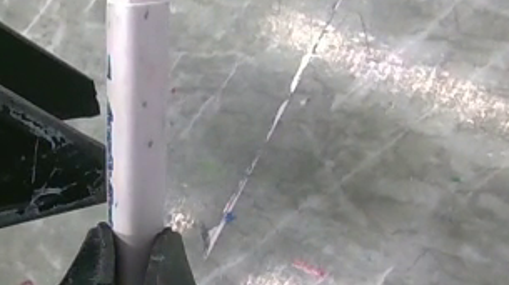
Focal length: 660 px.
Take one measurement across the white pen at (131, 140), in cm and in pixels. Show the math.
Actual size ≈ 1.2 cm
Opposite edges: (107, 140), (164, 140)
Size in pixels = 164 − 107 = 57 px
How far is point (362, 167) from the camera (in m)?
0.276
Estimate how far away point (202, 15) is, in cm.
33.4
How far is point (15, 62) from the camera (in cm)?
21.3
